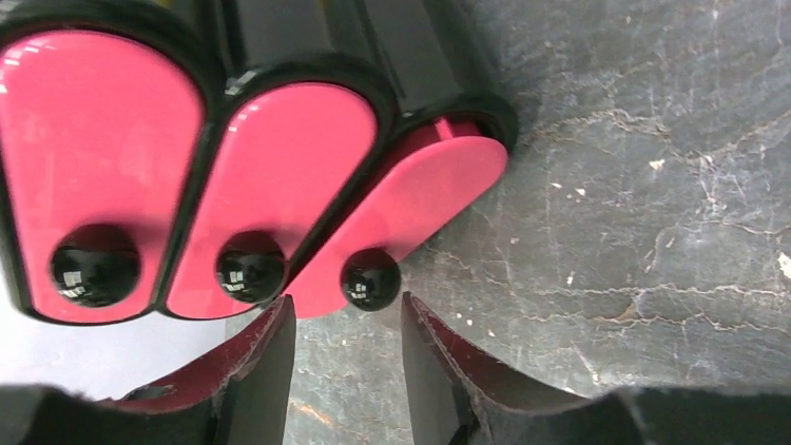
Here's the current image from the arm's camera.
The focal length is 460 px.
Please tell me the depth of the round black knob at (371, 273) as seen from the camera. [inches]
around 8.4 inches
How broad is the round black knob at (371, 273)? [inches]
around 1.1 inches
